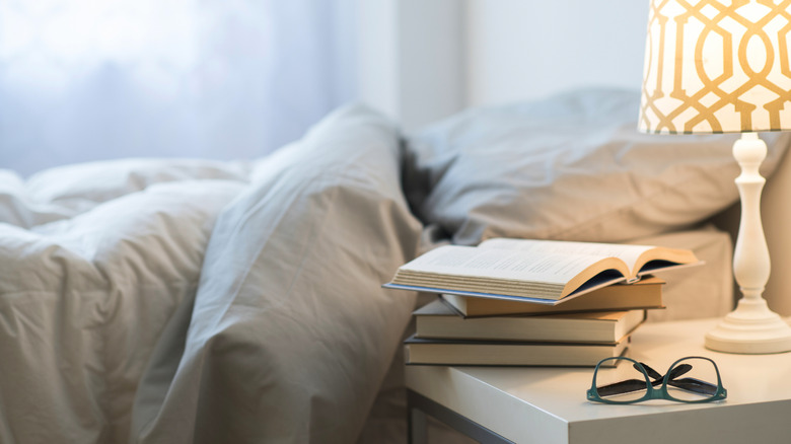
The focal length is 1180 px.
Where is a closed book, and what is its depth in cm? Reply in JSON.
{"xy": [525, 325], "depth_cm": 130.8}
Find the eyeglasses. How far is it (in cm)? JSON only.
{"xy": [652, 379], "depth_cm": 123.3}
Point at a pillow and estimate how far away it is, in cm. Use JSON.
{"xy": [568, 170], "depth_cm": 164.5}
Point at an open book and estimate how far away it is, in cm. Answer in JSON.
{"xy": [533, 269], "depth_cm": 128.1}
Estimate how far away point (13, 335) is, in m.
1.390
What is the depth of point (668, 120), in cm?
130.8
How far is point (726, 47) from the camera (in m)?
1.276
